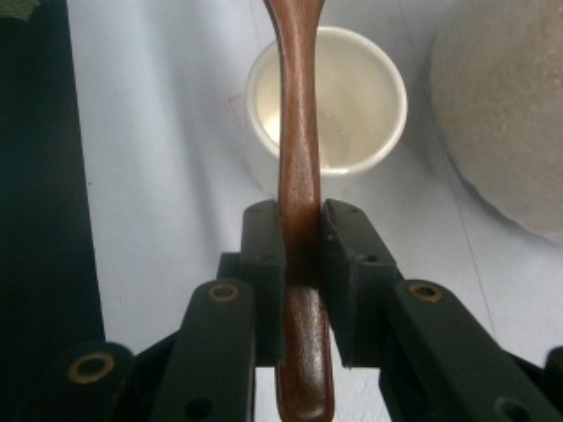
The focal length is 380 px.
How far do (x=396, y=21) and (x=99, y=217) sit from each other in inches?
8.27

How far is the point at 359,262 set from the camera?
7.2 centimetres

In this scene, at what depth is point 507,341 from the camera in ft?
0.683

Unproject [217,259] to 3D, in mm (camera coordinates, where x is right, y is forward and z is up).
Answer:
(-34, 202, -26)

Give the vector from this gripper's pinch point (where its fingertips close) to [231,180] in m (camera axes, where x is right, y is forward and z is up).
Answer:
(-0.032, 0.097, 0.023)

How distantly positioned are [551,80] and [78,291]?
231 mm

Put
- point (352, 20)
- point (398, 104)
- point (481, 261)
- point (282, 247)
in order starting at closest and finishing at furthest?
point (282, 247) → point (398, 104) → point (481, 261) → point (352, 20)

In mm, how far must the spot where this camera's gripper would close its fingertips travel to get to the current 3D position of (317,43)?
90

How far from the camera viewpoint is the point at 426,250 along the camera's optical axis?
21.3 centimetres

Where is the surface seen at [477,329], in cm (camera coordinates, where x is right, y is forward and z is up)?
(3.1, 6.1, -1.9)

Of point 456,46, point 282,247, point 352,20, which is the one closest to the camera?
point 282,247

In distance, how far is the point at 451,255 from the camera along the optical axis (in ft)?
0.701

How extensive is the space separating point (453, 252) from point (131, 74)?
20.7cm

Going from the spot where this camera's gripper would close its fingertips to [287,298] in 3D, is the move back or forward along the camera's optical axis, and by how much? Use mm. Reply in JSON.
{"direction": "back", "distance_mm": 21}

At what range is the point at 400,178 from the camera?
22.0cm

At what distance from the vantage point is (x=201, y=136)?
21.3cm

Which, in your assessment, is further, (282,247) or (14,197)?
(14,197)

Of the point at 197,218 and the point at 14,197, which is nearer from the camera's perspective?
the point at 197,218

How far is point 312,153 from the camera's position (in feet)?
0.315

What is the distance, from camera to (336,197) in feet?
0.688

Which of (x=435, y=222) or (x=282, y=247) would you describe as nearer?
(x=282, y=247)

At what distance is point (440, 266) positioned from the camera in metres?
0.212

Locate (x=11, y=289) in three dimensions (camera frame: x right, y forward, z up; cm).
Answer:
(-16.8, 23.1, -4.9)

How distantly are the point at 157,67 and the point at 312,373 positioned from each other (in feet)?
0.633

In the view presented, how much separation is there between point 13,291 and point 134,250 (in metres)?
0.098

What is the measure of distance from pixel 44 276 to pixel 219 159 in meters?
0.125

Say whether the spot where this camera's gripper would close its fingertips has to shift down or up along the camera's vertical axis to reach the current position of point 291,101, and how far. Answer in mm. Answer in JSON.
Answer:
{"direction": "up", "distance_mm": 34}
